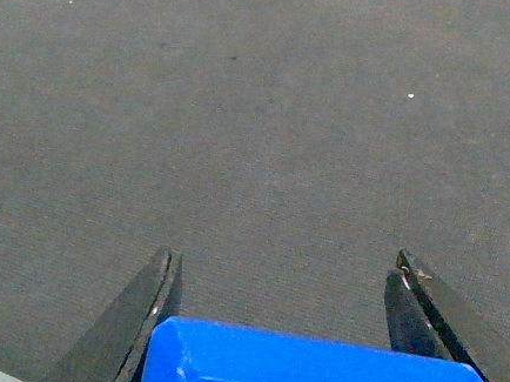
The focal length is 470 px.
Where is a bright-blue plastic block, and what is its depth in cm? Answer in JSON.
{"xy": [206, 368], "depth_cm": 6.1}
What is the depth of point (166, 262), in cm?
9.2
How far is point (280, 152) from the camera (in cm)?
34.4
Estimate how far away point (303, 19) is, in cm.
45.0
